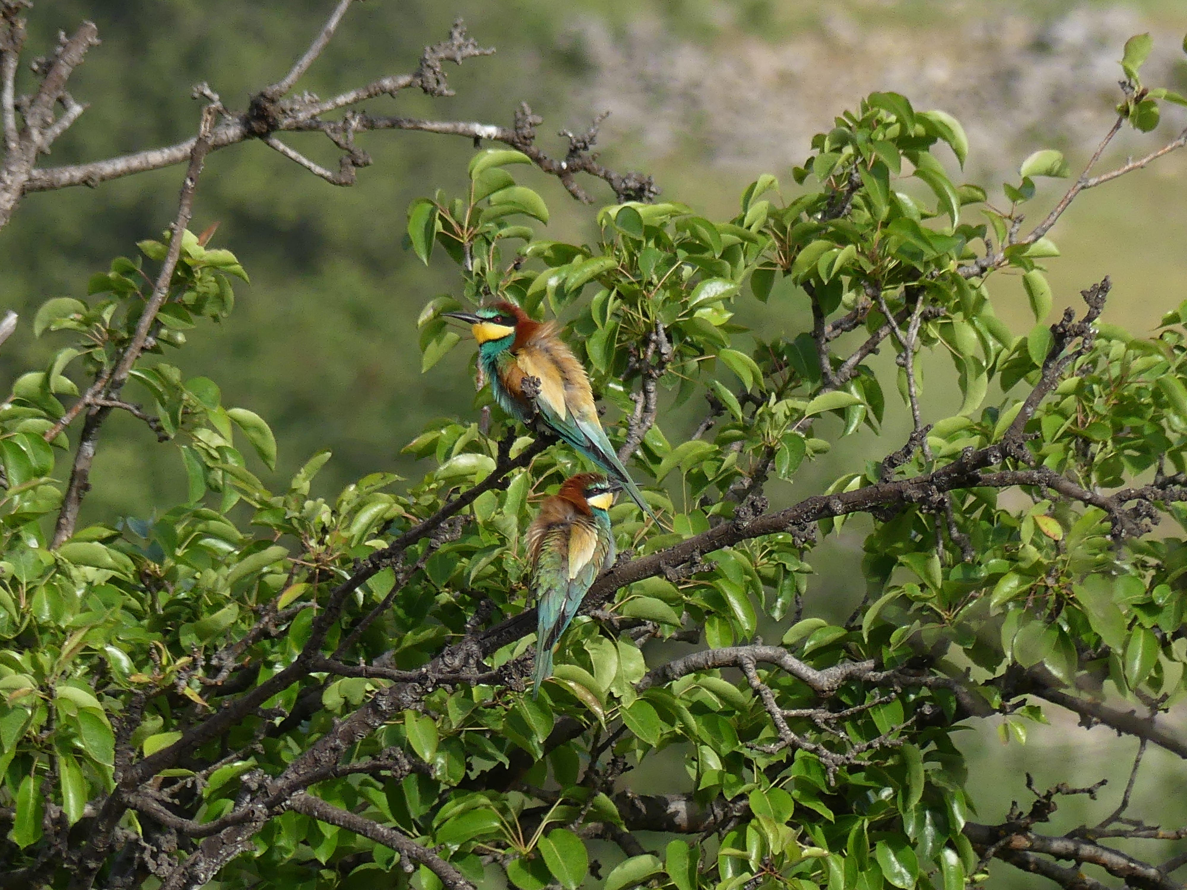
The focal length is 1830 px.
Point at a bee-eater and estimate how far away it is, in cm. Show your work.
Pixel: (568, 558)
Edge pixels: (532, 696), (589, 473)
Apparent size = √((589 - 532)² + (696 - 473)²) = 230 px
Physical size ≈ 20.3 cm
Distance from the camera = focal length · physical size / apparent size = 1830 · 20.3 / 230 = 161.5 cm
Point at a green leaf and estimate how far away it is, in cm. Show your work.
Pixel: (96, 557)
Edge pixels: (58, 547), (134, 566)
Apparent size = √((134 - 58)² + (566 - 547)²) = 78 px
Physical size ≈ 7.3 cm
Distance from the camera = focal length · physical size / apparent size = 1830 · 7.3 / 78 = 171.3 cm
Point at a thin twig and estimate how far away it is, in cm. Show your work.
Pixel: (132, 346)
Edge pixels: (54, 548), (214, 107)
Apparent size = √((214 - 54)² + (548 - 107)²) = 469 px
Physical size ≈ 44.2 cm
Distance from the camera = focal length · physical size / apparent size = 1830 · 44.2 / 469 = 172.5 cm
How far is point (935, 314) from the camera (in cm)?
184.5
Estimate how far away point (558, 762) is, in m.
1.797
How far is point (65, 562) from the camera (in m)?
1.691
